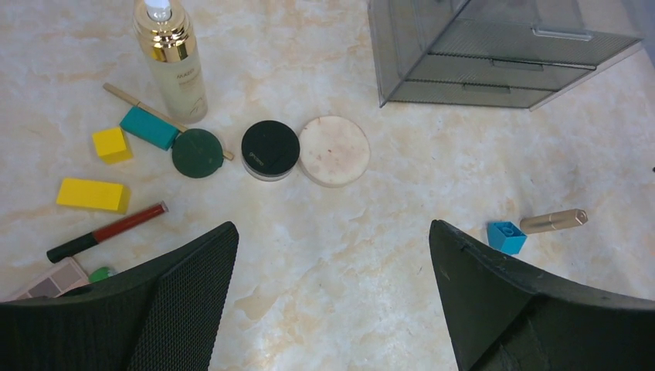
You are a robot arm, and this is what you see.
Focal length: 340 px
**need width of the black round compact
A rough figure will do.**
approx. 6 cm

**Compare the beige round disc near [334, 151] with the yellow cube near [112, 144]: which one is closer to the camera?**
the yellow cube

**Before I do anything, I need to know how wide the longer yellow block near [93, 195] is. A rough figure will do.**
approx. 3 cm

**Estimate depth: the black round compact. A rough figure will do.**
approx. 35 cm

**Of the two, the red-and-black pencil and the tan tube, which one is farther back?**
the tan tube

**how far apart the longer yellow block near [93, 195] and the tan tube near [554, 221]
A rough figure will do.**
approx. 50 cm

